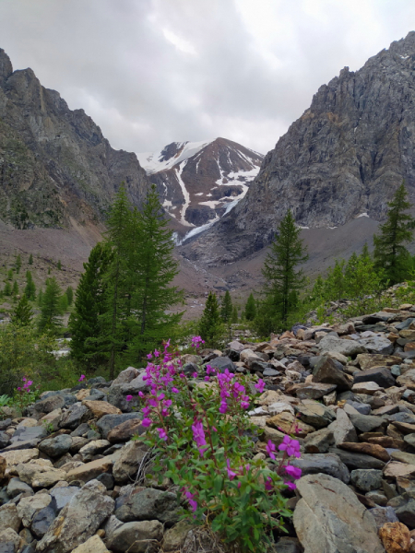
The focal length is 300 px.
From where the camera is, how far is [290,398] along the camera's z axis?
456 cm

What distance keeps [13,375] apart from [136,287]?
7.24 meters

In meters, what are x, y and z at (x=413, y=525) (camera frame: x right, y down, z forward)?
(1.56, 1.88, 2.24)

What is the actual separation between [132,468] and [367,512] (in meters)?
2.22

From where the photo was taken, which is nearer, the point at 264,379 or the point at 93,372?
the point at 264,379

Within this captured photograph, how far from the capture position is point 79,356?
2083cm

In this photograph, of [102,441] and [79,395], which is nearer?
[102,441]

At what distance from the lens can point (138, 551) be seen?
231 centimetres

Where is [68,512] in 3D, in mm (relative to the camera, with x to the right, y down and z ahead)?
(-1192, 2031, 2547)

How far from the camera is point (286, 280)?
22344mm

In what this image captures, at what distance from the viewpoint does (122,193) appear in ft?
56.6

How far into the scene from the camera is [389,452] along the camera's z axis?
3086 mm

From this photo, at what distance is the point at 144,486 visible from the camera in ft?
9.64

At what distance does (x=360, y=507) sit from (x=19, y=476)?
3582mm

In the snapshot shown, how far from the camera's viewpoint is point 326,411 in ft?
12.6

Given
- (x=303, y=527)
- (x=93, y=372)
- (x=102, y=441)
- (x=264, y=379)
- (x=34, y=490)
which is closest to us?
(x=303, y=527)

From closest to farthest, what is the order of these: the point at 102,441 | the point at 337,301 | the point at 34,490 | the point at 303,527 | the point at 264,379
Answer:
the point at 303,527 < the point at 34,490 < the point at 102,441 < the point at 264,379 < the point at 337,301

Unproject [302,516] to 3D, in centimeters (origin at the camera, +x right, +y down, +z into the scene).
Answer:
(72, 181, 223)

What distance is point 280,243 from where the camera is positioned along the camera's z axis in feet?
78.1

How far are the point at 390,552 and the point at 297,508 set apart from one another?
623 millimetres

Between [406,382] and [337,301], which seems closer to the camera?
[406,382]

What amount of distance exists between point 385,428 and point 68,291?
242 feet

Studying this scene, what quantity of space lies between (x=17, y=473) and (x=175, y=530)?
241 cm
